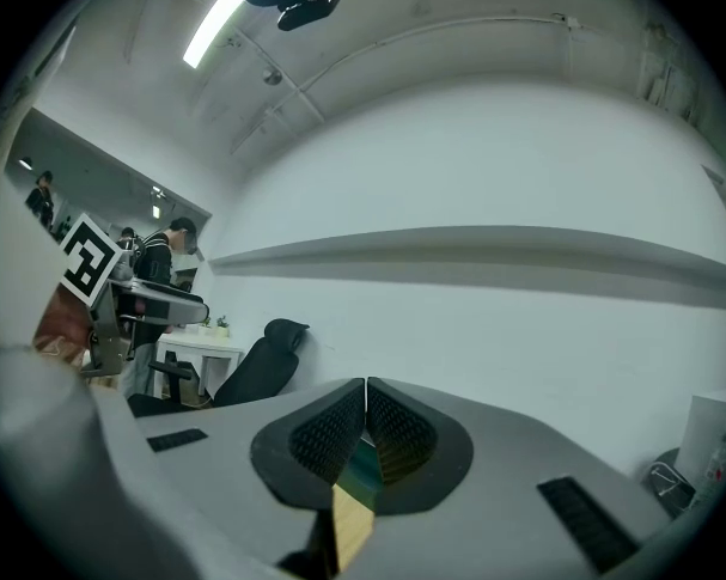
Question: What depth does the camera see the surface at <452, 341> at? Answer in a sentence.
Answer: In this image, the depth of the surface at <452, 341> is roughly 0.586 m.

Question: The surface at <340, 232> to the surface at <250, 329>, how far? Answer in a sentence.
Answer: The estimated distance from the surface at <250, 329> to the surface at <340, 232> is 1.026 m.

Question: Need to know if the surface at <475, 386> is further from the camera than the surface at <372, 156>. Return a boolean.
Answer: False

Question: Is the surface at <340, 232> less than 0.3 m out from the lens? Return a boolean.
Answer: False

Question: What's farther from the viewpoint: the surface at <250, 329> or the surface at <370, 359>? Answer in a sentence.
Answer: Comparing the surface at <250, 329> with the surface at <370, 359>, the object at greater depth is the surface at <250, 329>.

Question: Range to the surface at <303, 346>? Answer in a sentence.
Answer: In camera coordinates, the surface at <303, 346> has a depth of 0.917 m.

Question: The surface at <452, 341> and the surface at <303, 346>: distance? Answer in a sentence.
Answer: The segment joining the surface at <452, 341> and the surface at <303, 346> has a length of 0.726 m.

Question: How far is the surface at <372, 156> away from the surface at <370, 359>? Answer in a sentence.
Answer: The surface at <372, 156> and the surface at <370, 359> sit about 1.031 m from each other.

